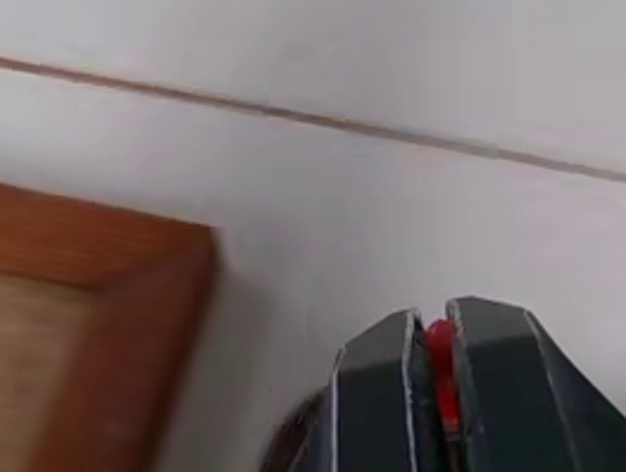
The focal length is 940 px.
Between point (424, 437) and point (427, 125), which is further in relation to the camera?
point (427, 125)

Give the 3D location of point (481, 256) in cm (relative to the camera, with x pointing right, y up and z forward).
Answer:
(3.3, -0.4, 18.0)

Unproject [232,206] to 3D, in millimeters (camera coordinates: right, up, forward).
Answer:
(-16, 6, 184)

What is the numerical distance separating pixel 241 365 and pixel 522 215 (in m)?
0.06

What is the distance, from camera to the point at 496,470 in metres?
0.07

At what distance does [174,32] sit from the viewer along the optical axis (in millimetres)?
207

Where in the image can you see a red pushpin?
[439,356]

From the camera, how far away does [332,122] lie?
19.6 cm

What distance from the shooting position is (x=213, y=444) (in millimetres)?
158

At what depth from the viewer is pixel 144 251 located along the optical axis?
171mm

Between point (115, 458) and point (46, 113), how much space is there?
0.08 meters

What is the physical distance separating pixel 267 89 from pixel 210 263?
45 mm

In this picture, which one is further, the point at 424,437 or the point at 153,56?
the point at 153,56

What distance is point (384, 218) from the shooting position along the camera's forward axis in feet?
0.60

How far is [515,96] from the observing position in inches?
7.87

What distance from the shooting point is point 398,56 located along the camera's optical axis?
20.5 cm

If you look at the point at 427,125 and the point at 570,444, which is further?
the point at 427,125

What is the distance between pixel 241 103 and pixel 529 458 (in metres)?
0.14
